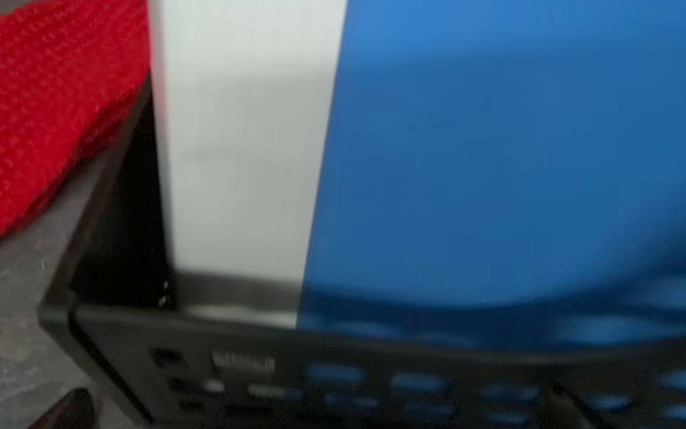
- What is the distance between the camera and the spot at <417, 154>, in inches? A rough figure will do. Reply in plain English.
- The camera sees the spot at <417, 154> at a depth of 4 in.
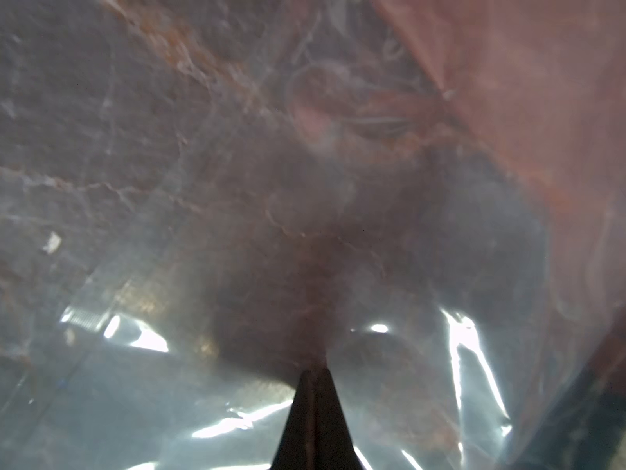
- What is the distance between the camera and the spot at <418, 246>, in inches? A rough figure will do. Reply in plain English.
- The camera sees the spot at <418, 246> at a depth of 4 in.
